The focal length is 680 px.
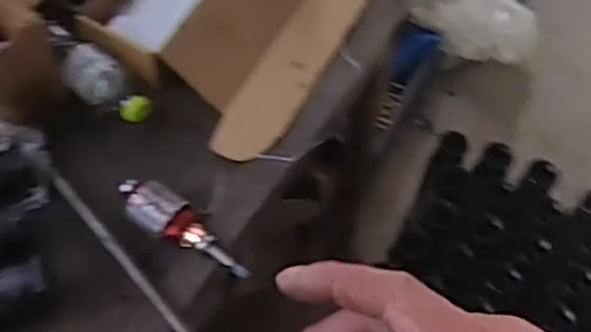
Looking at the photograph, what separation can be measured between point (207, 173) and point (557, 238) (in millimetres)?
670

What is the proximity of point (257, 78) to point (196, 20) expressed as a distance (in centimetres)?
10.9

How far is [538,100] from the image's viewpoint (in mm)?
1970

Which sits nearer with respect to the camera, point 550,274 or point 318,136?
point 318,136

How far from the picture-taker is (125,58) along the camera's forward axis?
33.29 inches

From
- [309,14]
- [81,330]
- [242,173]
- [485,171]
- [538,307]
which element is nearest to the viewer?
[81,330]

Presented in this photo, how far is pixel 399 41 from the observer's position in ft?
5.281

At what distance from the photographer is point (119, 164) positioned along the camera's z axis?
32.63 inches

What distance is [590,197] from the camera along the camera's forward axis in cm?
125.7

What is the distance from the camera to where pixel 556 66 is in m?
1.993

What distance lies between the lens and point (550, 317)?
44.61 inches

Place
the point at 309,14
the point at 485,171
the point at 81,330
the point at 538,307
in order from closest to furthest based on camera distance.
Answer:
the point at 81,330
the point at 309,14
the point at 538,307
the point at 485,171

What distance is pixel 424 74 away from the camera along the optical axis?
166.6 cm

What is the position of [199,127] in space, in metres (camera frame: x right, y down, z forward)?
(-0.124, -0.049, 0.860)

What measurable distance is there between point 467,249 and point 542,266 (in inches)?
4.71

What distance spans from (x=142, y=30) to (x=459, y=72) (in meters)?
1.060

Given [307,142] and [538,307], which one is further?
[538,307]

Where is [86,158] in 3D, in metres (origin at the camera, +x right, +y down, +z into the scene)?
(-0.260, -0.009, 0.824)

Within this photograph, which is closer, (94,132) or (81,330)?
(81,330)

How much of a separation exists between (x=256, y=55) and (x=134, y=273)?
34.5 centimetres

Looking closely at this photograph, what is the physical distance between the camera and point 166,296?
2.438ft

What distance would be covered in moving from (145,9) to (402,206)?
0.906 metres

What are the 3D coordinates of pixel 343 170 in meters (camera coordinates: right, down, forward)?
(0.090, 0.008, 1.370)
